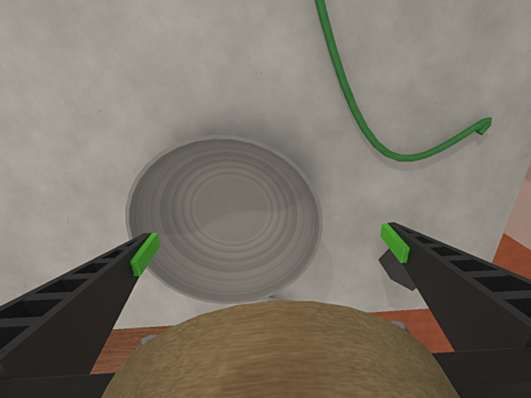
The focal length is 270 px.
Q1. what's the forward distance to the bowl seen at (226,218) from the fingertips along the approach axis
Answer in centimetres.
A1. Approximately 15.4 centimetres

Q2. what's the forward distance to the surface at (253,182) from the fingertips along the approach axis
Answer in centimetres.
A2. Approximately 15.3 centimetres

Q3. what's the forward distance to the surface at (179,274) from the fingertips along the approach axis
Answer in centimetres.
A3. Approximately 12.6 centimetres

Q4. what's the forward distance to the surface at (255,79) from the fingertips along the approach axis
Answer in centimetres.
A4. Approximately 15.5 centimetres

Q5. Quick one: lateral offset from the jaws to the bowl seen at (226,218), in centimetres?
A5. Left 4.5 centimetres

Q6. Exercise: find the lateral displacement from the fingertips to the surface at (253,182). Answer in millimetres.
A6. Left 15 millimetres

